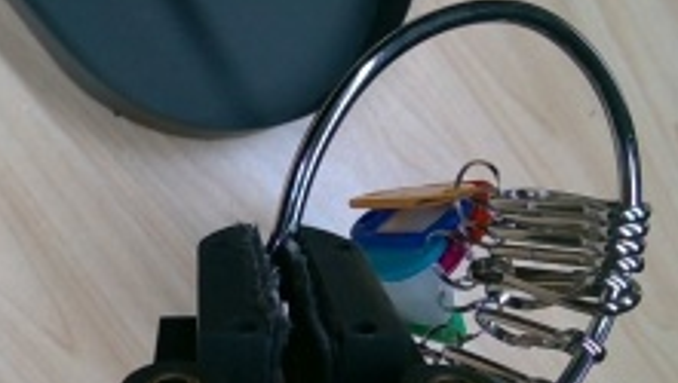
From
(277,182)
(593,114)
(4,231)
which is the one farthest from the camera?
(593,114)

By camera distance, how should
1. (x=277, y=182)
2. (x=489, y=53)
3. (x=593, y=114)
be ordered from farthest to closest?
1. (x=593, y=114)
2. (x=489, y=53)
3. (x=277, y=182)

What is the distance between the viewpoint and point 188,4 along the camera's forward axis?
258 millimetres

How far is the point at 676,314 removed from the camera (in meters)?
0.369

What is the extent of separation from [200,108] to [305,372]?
0.187 metres

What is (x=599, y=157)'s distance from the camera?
0.349 meters

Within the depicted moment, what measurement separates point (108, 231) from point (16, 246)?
0.034 m

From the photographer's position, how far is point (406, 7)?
274mm

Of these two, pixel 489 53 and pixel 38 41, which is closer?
pixel 38 41

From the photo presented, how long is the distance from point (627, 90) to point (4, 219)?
11.60 inches

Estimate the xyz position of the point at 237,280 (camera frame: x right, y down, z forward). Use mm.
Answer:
(-15, 13, 94)

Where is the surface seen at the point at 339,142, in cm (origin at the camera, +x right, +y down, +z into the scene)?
(-0.1, -2.0, 28.7)

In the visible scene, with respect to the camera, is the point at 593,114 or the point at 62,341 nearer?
the point at 62,341

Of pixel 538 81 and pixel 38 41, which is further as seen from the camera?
pixel 538 81

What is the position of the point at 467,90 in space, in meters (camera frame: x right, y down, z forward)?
(0.055, -0.044, 0.317)

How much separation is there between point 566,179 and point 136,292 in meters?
0.210

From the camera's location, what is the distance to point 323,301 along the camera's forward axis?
89mm

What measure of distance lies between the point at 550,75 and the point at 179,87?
177 millimetres

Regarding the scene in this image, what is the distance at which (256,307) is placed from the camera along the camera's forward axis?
0.283ft

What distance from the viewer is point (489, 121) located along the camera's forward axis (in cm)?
32.1

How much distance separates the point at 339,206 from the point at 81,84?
4.54 inches

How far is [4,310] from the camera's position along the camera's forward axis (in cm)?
22.3

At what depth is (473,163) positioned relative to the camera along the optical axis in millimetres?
316
